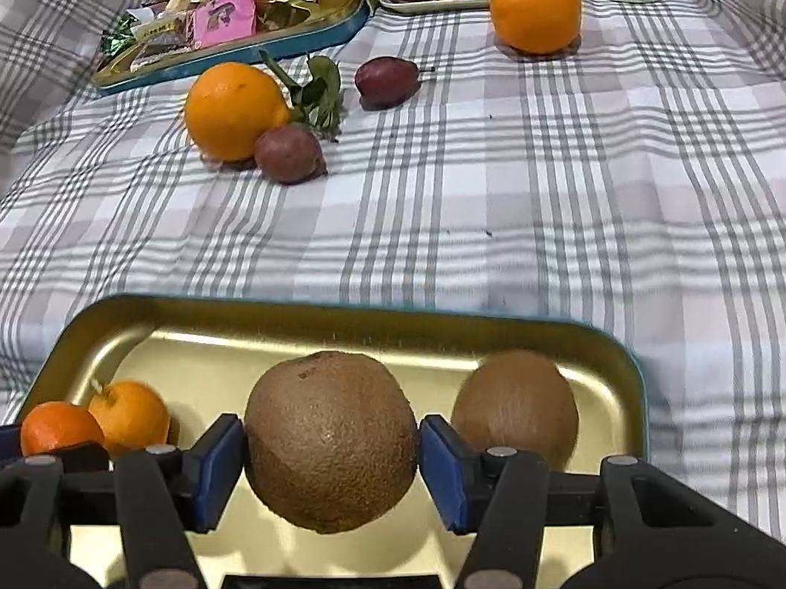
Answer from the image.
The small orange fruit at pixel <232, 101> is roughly 0.068m across.
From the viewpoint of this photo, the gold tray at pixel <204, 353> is 0.305m away.
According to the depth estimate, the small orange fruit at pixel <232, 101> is 0.340m from the camera.
